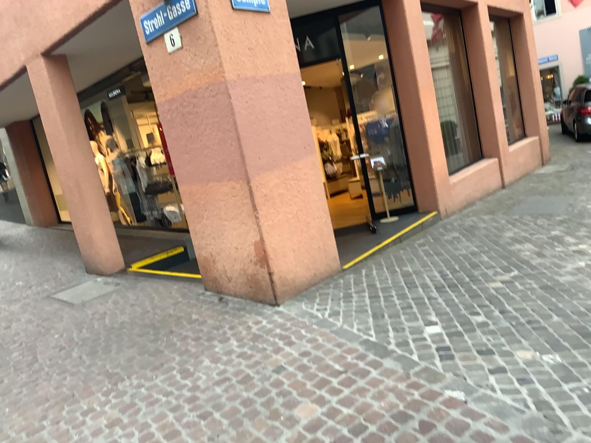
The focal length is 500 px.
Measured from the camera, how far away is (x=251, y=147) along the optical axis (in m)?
3.95

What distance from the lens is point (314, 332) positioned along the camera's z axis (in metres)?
3.41

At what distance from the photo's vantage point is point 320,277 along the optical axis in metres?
4.50

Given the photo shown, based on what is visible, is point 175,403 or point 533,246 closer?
point 175,403

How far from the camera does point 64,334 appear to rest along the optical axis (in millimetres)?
4250

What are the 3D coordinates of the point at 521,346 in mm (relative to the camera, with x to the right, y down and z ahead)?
(1284, 690, 2750)

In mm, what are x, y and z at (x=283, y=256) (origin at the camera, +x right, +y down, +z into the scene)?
(-52, 287, 4137)

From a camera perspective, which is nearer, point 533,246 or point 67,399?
point 67,399

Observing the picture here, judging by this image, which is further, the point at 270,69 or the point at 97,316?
the point at 97,316

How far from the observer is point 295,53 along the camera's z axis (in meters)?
4.53

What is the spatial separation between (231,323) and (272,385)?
1116 millimetres

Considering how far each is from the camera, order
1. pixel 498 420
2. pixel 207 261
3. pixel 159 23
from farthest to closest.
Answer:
1. pixel 207 261
2. pixel 159 23
3. pixel 498 420

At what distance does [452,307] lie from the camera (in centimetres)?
347

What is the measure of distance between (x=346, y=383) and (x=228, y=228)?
190 centimetres

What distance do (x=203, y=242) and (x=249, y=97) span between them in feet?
4.57

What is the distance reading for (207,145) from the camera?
4066mm

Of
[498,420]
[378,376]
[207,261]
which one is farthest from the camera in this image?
[207,261]

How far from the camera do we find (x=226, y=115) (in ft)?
12.6

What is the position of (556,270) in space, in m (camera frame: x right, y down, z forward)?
(2.14, 0.39, 3.99)

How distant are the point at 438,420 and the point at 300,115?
2.93 m

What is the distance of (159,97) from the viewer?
4344 mm

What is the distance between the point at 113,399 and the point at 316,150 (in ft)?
8.97

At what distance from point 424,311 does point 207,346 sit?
154 centimetres
